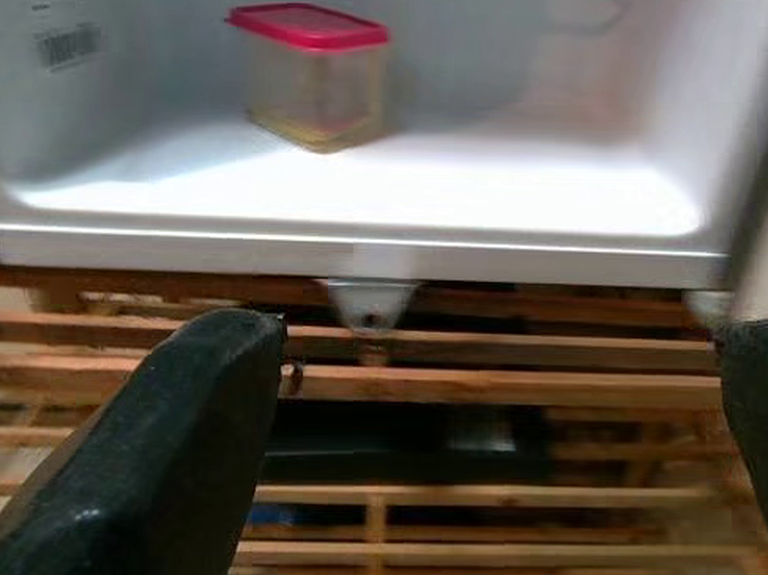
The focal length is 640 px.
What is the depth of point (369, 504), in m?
0.441
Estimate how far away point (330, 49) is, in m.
0.351
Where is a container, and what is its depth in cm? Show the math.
Pixel: (314, 76)
Edge pixels: (248, 77), (385, 77)
Size in the image = 385 - 248 = 137 px
Actual size ≈ 8.2 cm
Depth = focal length * actual size / size in the image = 640 * 8.2 / 137 = 38.3 cm
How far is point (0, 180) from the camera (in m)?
0.303
